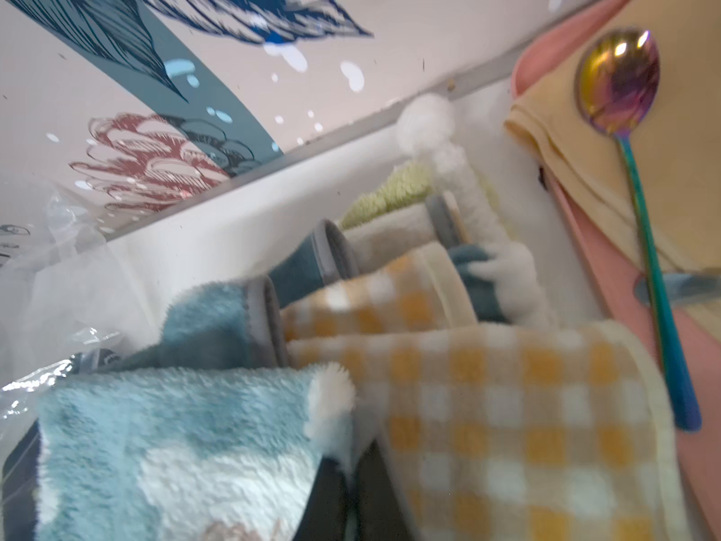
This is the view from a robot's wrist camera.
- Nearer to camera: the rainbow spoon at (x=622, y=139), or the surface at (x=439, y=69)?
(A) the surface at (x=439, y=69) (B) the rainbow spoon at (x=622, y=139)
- (B) the rainbow spoon at (x=622, y=139)
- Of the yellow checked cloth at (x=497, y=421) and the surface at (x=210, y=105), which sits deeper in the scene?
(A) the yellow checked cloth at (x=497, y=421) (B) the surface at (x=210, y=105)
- (B) the surface at (x=210, y=105)
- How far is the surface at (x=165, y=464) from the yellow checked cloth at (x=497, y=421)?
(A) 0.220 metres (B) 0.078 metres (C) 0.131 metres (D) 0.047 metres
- (C) 0.131 metres
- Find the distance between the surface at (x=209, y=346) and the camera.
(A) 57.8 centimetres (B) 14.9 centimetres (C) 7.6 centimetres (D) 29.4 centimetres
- (B) 14.9 centimetres
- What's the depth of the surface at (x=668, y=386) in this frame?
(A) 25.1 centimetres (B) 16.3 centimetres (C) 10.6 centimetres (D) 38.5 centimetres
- (B) 16.3 centimetres
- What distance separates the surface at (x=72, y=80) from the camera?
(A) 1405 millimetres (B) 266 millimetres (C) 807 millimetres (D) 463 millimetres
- (B) 266 millimetres
